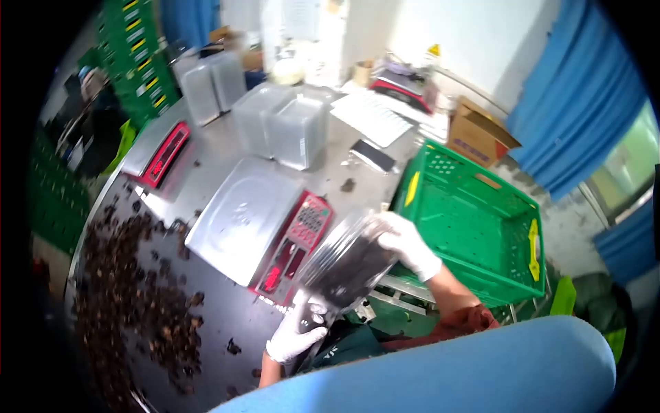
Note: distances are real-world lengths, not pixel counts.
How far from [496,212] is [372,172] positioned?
0.600 meters

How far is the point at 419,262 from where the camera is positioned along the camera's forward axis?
0.336 m

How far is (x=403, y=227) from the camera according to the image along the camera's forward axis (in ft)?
1.123

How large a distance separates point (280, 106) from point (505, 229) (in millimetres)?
998

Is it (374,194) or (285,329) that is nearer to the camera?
(285,329)

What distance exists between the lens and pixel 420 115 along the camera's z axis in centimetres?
84.3

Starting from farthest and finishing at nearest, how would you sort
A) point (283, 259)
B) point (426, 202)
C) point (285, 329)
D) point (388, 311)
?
point (388, 311) → point (426, 202) → point (283, 259) → point (285, 329)

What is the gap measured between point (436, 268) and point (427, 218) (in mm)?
422

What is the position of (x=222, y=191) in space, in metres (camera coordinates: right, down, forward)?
(-0.331, -0.053, 0.477)

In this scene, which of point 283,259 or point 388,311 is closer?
point 283,259

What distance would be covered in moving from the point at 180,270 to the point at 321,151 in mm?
596

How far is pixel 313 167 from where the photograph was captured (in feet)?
2.152

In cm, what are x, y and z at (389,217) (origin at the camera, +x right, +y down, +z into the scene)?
(6.5, 0.9, 35.2)

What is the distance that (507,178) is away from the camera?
3.987 feet

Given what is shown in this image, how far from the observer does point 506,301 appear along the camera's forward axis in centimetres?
58.8

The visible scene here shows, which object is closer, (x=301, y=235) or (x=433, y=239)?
(x=301, y=235)

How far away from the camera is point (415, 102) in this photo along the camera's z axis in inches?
32.24

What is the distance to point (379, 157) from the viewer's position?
725mm

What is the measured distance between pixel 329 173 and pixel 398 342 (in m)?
0.531

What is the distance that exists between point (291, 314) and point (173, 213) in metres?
0.537

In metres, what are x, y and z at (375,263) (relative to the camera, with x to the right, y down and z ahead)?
(0.041, 0.086, 0.347)

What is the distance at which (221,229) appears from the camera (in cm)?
44.0

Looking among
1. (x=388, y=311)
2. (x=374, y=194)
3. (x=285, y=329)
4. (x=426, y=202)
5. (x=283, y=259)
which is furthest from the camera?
(x=388, y=311)
